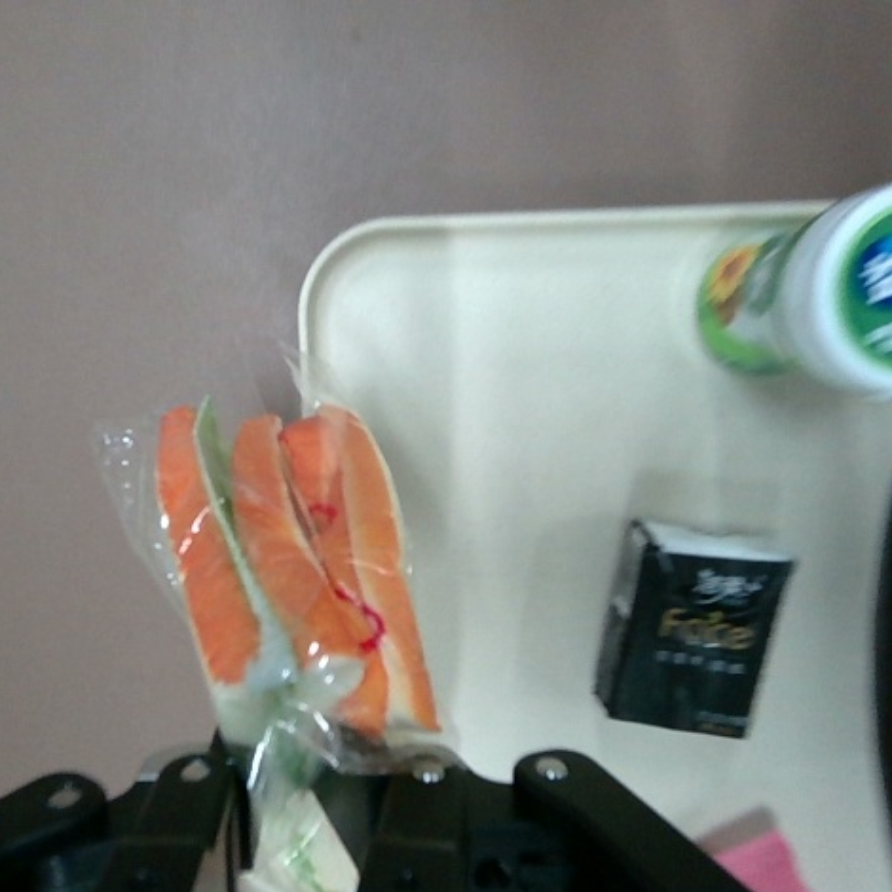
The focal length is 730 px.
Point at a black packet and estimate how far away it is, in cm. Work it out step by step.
Location: (695, 627)
Opposite edges: (668, 727), (712, 533)
Span in the image = sqrt((712 - 668)^2 + (727 - 533)^2) = 199 px
Actual span ≈ 7.3 cm
Distance = focal length * actual span / span in the image = 730 * 7.3 / 199 = 26.8 cm
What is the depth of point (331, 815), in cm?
11.5
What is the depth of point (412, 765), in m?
0.107
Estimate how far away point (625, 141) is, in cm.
26.1
